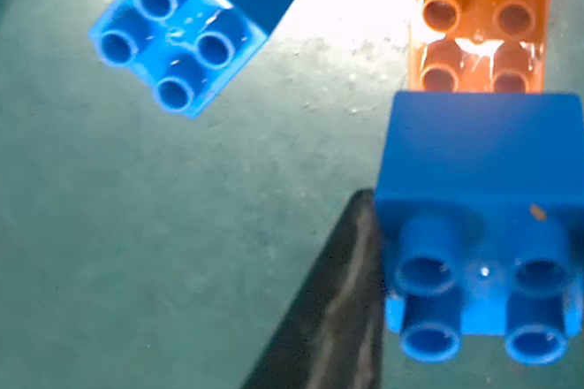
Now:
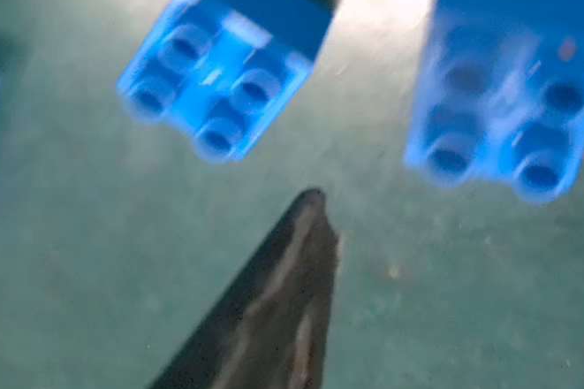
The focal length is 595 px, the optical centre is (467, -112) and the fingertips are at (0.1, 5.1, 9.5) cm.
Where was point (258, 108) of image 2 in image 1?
[217, 64]
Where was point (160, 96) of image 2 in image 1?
[129, 41]
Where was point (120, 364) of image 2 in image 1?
[48, 337]
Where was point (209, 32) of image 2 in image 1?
out of view
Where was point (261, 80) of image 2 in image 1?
[223, 37]
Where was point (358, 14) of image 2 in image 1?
out of view
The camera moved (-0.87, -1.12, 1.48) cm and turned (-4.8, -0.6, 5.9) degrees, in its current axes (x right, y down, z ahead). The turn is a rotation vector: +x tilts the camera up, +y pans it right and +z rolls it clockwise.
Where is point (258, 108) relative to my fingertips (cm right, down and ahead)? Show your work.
Same point in image 1: (217, 64)
Lens distortion: small
Corrected for the turn = (217, 64) rotated by (4.8, 0.6, -5.9) degrees = (246, 34)
Disparity in y = 34 - 108 = -74 px
Pixels from centre = 34 - (-112) = 146 px
Depth = (focal length * move down - pixels from centre * move ahead) / disparity = (595 * (-1.12) - 146 * 1.48) / (-74) = (-666.4 - 216.08) / (-74) = -882.48 / (-74) = 11.9 cm
Right of the camera ~ -4.2 cm
Down from the camera ~ 4.1 cm
Offset = (right, down, depth) - fingertips = (-4.2, 4.1, 11.9) - (0.1, 5.1, 9.5) = (-4.3, -1.0, 2.4) cm
Would closing now pinch that exact spot? no
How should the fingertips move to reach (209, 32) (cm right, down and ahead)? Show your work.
Same point in image 1: out of view, so can't triangulate
Depth by eye ~ 12.4 cm
Right of the camera ~ -5.4 cm
Down from the camera ~ 2.8 cm
Offset = (right, down, depth) - fingertips = (-5.4, 2.8, 12.4) - (0.1, 5.1, 9.5) = (-5.5, -2.3, 2.9) cm
Would closing now pinch that exact spot? no
